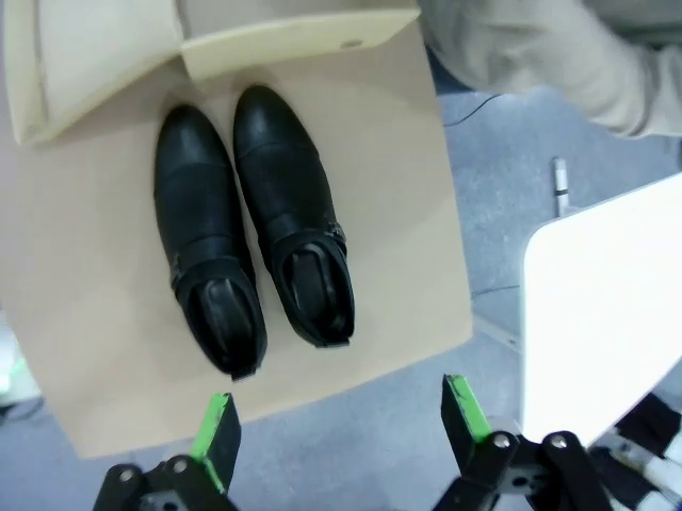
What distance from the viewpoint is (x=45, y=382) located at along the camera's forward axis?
1.248ft

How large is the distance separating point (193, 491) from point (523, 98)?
1776 mm

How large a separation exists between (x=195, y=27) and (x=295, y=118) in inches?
6.30

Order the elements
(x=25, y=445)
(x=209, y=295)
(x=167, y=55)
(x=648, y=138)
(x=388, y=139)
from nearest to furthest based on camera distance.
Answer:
(x=167, y=55), (x=209, y=295), (x=388, y=139), (x=25, y=445), (x=648, y=138)

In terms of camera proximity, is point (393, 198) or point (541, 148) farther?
point (541, 148)

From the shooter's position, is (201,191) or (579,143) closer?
(201,191)

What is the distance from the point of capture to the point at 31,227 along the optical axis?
1.133 feet

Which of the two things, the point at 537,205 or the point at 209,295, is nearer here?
the point at 209,295

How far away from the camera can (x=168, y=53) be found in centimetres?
25.3

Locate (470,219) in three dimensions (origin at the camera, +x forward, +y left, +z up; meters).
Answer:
(1.488, -0.520, 0.173)

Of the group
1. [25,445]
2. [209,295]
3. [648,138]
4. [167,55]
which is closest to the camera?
[167,55]

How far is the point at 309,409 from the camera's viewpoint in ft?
4.826

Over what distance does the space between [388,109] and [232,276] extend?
26.3cm

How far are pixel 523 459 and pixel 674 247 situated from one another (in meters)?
0.946

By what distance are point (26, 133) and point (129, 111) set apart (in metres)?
0.121

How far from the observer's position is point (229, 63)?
13.15 inches

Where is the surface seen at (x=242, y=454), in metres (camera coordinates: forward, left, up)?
(1.432, 0.398, -0.781)

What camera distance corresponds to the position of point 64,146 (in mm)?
339

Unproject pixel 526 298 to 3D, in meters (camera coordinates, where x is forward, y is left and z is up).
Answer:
(0.540, -0.282, -0.053)

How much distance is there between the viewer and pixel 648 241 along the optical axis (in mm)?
625

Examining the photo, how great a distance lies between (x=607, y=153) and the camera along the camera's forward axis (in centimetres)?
165.0

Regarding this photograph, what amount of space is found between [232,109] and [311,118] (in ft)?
0.284

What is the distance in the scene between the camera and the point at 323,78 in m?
0.400
